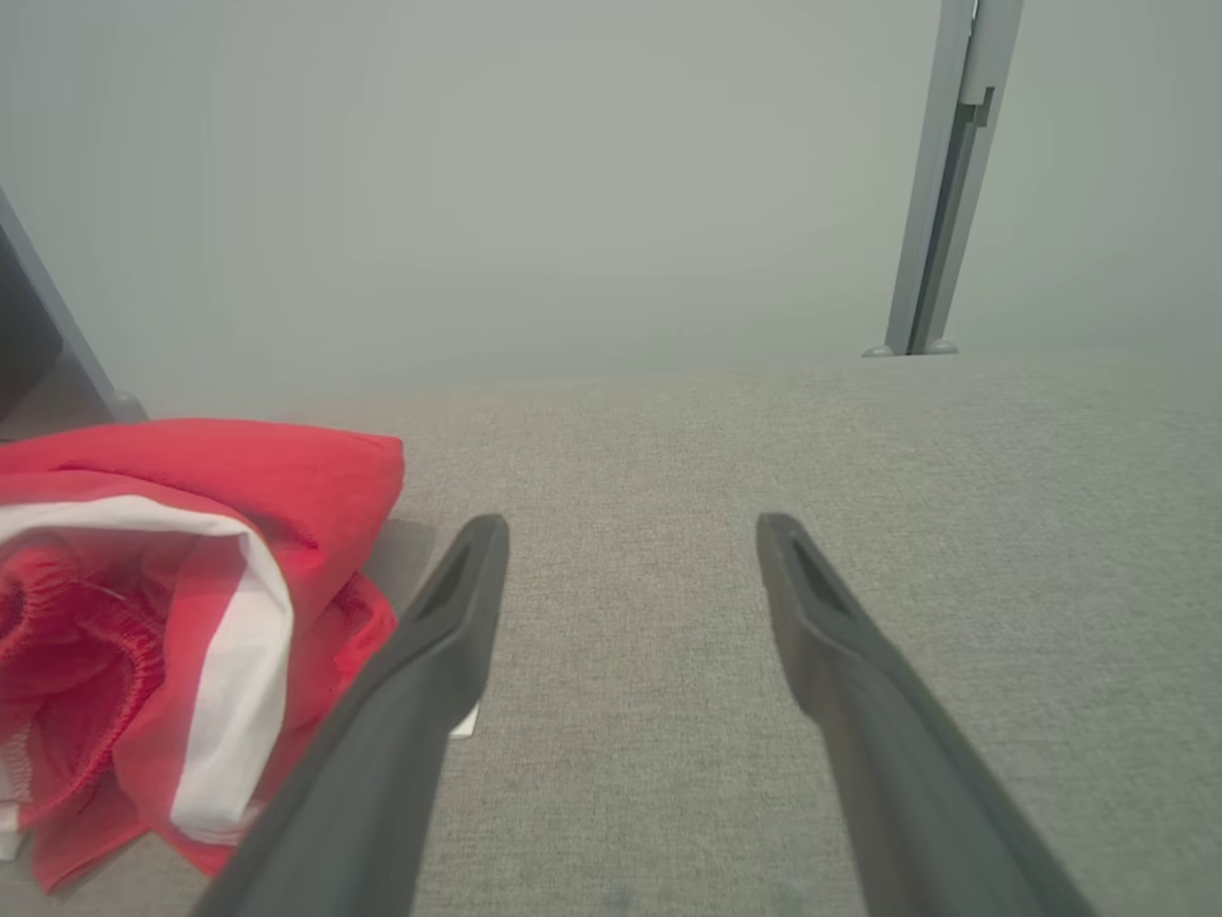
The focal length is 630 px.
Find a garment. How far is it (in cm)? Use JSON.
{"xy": [110, 624], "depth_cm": 19.3}
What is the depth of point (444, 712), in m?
0.078
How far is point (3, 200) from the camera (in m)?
0.621
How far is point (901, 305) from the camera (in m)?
0.709
